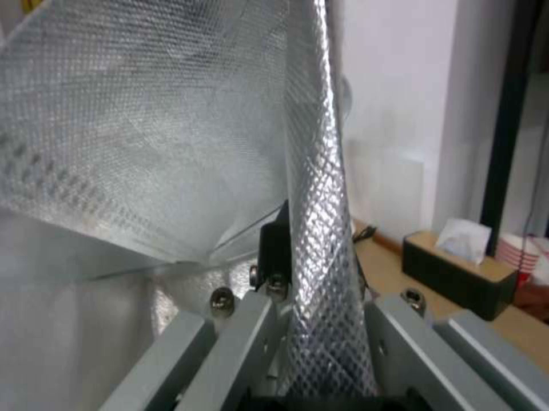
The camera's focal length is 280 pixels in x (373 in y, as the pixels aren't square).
I need to know which of the spot at (359, 59) and the spot at (494, 33) is farther from the camera.
a. the spot at (359, 59) b. the spot at (494, 33)
a
Give the depth of the spot at (484, 274) relative to the camera.
a. 59 cm b. 86 cm
a
So how far away from us is the spot at (459, 184) in this picture?
a. 38 cm b. 80 cm
b
Tell which is farther away: the spot at (398, 225) or the spot at (494, 316).
a. the spot at (398, 225) b. the spot at (494, 316)
a
Estimate depth: the spot at (467, 44).
a. 69 cm b. 103 cm c. 47 cm
a
What distance separates the spot at (359, 59) from the spot at (494, 316)?
a. 17 cm b. 33 cm c. 8 cm d. 66 cm
d
